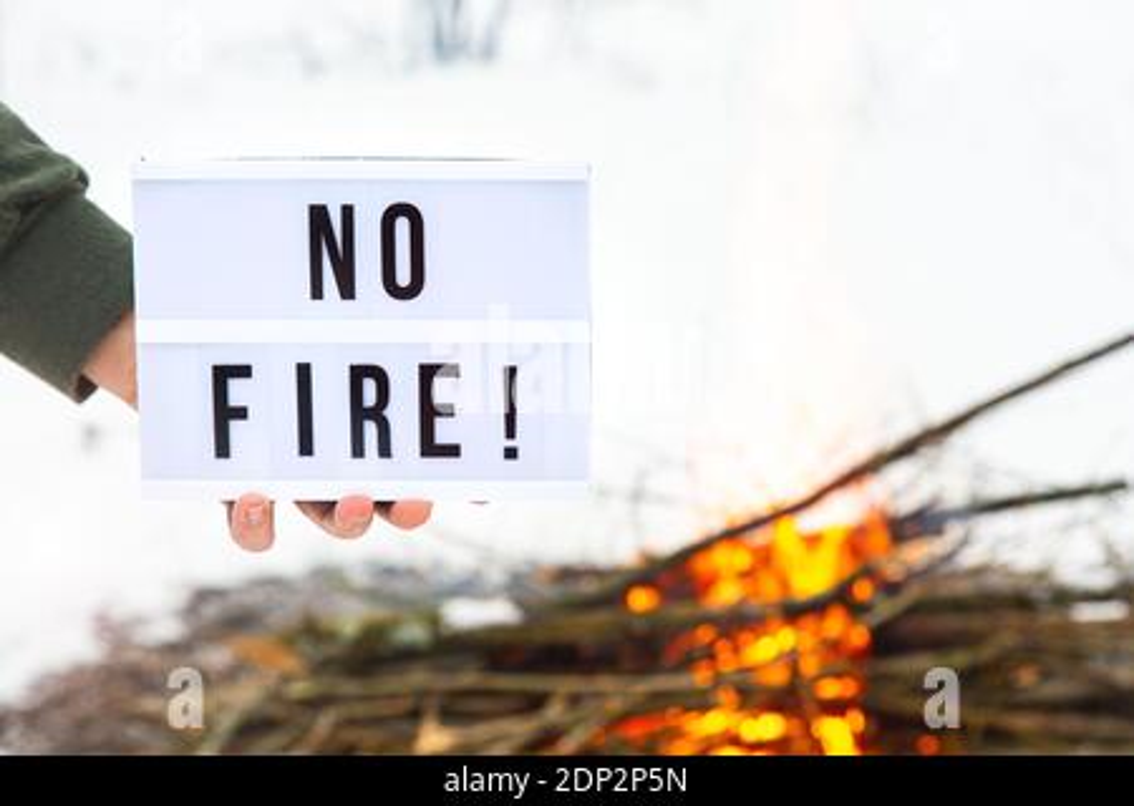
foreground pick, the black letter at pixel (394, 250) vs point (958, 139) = the black letter at pixel (394, 250)
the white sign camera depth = 1.05 m
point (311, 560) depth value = 1.48 m
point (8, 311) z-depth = 1.08 m
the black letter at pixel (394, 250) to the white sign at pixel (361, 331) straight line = 0.04 m
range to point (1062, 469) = 1.38 m
